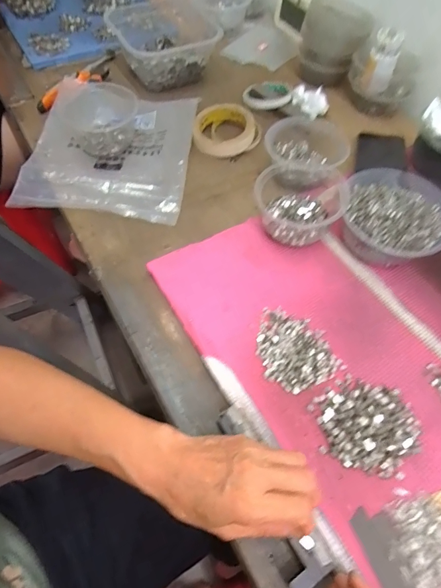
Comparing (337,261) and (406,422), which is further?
(337,261)

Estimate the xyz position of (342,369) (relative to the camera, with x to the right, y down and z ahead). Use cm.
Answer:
(13.1, 8.1, 39.8)

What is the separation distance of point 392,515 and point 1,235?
0.777 meters

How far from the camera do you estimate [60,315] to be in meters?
1.103

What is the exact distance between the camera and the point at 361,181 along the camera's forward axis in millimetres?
477

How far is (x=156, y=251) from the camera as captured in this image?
1.588 feet

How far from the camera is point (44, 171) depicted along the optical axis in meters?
0.556

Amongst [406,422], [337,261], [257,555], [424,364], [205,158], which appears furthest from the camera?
[205,158]

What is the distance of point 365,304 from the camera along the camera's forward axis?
44.1cm

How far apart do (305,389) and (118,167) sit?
41.5 centimetres

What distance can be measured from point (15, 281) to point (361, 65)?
32.26 inches

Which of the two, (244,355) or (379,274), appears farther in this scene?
(379,274)

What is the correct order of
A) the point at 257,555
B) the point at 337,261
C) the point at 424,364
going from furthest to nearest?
the point at 337,261 → the point at 424,364 → the point at 257,555

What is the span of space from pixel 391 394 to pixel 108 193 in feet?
1.455

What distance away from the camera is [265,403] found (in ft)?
1.247

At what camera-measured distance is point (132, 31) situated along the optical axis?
28.02 inches

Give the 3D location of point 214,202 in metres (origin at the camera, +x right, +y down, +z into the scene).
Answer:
(-0.008, -0.132, 0.535)

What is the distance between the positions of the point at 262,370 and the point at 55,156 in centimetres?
44.8

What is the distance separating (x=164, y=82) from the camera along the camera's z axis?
645 mm

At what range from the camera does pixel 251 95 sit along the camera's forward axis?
2.137 feet

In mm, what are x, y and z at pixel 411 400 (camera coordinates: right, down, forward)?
(199, 111, 386)

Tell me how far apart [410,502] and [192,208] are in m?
0.421
